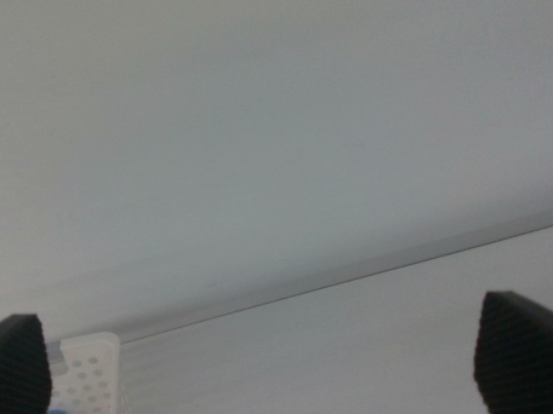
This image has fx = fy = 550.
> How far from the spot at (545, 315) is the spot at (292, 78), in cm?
Approximately 50.9 cm.
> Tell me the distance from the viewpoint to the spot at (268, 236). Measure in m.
Approximately 0.704 m.
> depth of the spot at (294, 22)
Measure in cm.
Approximately 55.4 cm.
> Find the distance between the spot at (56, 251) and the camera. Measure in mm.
Approximately 613 mm.
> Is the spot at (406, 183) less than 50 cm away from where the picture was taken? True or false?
False.
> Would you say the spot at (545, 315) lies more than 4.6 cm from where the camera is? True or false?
True.
